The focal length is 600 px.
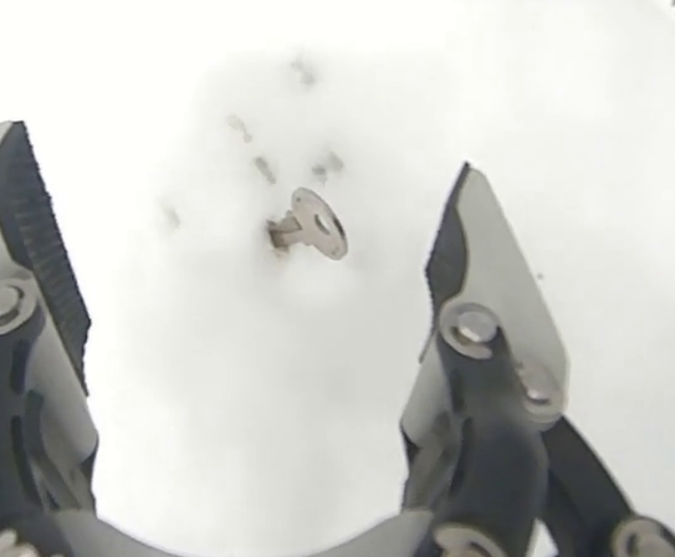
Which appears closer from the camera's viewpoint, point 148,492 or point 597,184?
point 597,184

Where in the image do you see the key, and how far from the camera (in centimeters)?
[306,226], 15.9 centimeters

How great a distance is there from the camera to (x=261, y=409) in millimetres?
173

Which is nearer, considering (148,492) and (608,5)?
(608,5)

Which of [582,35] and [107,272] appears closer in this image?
[582,35]

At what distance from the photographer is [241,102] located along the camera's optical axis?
0.529 ft

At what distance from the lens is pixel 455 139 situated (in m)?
0.15

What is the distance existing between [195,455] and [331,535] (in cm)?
4.3

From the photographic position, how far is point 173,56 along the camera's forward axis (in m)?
0.16

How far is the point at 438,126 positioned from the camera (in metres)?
0.15

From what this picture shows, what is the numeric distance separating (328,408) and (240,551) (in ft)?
0.17

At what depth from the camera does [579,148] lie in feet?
0.49

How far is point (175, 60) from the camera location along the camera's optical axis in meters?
0.16

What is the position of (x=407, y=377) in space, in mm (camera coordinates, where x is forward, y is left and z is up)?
(165, -18, -25)

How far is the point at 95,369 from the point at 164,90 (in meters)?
0.09

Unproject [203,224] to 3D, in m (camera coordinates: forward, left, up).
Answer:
(0.168, 0.038, 0.015)

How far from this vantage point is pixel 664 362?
0.506ft

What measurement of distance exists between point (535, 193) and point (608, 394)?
5.2cm
